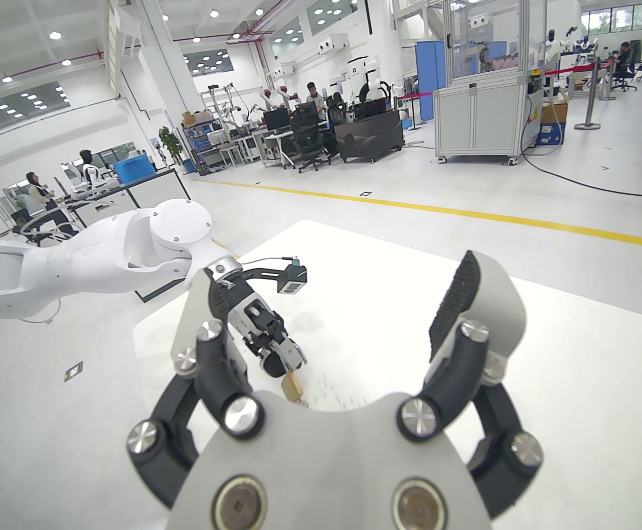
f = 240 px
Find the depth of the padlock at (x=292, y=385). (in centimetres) 34.4 centimetres
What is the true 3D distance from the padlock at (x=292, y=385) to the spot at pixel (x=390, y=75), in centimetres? 806.6 centimetres
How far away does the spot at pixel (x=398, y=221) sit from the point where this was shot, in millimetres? 2099 millimetres
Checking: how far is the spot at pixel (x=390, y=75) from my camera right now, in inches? 250.2 inches
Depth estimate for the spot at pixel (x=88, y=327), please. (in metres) 1.984 metres
